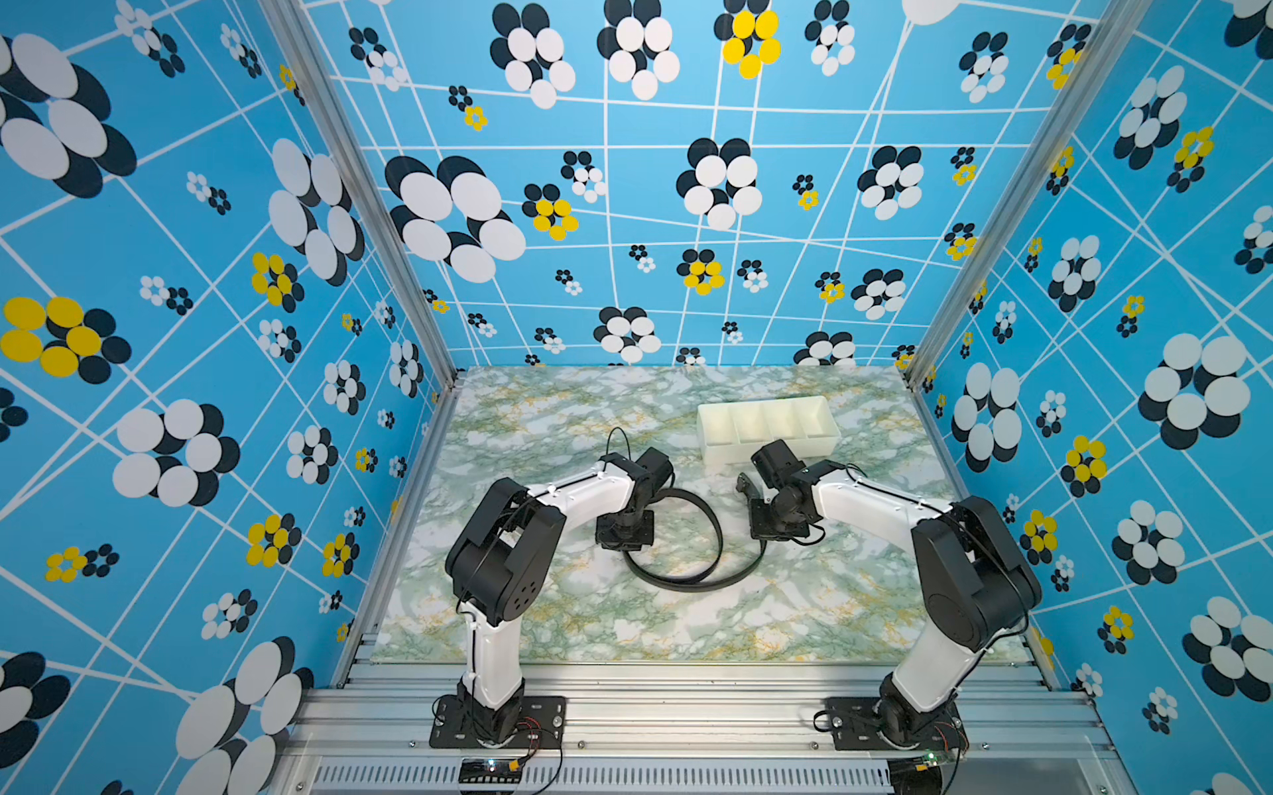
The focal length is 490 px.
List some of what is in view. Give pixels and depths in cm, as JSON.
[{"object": "aluminium front rail frame", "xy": [682, 708], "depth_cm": 79.6}]
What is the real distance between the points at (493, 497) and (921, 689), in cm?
58.0
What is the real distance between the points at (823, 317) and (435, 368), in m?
0.949
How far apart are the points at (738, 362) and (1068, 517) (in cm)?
71.3
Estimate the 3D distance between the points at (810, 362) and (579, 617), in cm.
82.0
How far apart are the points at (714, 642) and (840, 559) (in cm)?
29.2
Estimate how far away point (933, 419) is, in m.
1.196
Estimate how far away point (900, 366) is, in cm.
125.1
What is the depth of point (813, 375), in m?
1.238
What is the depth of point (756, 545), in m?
0.942
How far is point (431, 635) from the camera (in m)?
0.840
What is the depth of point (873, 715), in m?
0.750
